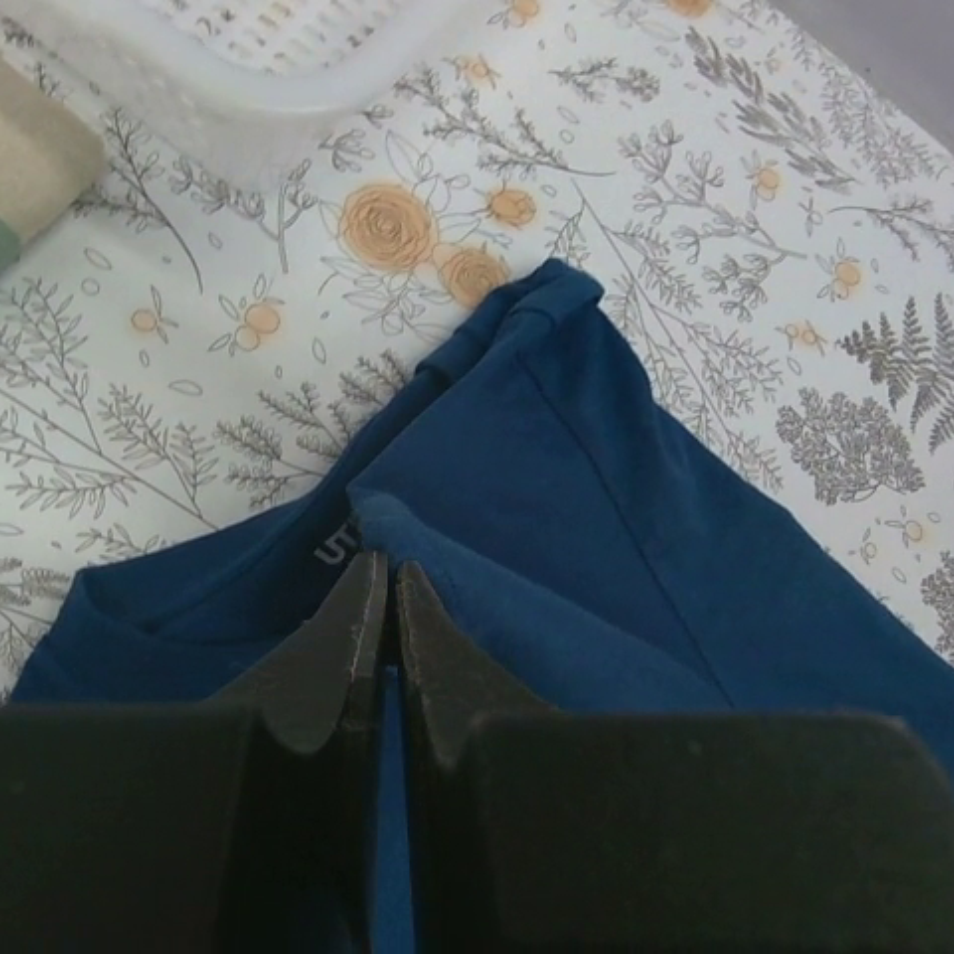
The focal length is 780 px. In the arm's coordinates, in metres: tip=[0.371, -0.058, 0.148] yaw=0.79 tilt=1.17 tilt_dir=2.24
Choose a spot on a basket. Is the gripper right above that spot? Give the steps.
Basket: at (243, 84)
Where the gripper would land: (290, 633)
Gap right in the image ≈ -0.033 m
Gap up in the image ≈ 0.125 m
Image right, in the arm's axes = (cos(yaw), sin(yaw)) = (cos(0.79), sin(0.79)) = (0.704, 0.710)
Image up, in the arm's axes = (-sin(yaw), cos(yaw)) = (-0.710, 0.704)
Move = gap right × image right + gap up × image up = -0.033 × (0.704, 0.710) + 0.125 × (-0.710, 0.704) = (-0.112, 0.065) m
Target = tip + move = (0.371, -0.058) + (-0.112, 0.065) = (0.259, 0.007) m
Distance to move = √((-0.112)² + 0.065²) = 0.129 m
Lined up (within 0.02 m)? 0.129 ≥ 0.02, so no
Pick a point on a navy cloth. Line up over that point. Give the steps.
Navy cloth: at (583, 537)
Where the gripper would land: (290, 633)
Gap right in the image ≈ 0.104 m
Gap up in the image ≈ 0.037 m
Image right, in the arm's axes = (cos(yaw), sin(yaw)) = (cos(0.79), sin(0.79)) = (0.704, 0.710)
Image up, in the arm's axes = (-sin(yaw), cos(yaw)) = (-0.710, 0.704)
Move = gap right × image right + gap up × image up = 0.104 × (0.704, 0.710) + 0.037 × (-0.710, 0.704) = (0.047, 0.100) m
Target = tip + move = (0.371, -0.058) + (0.047, 0.100) = (0.418, 0.042) m
Distance to move = √(0.047² + 0.100²) = 0.110 m
Lined up before the move (within 0.02 m)? 0.110 ≥ 0.02, so no
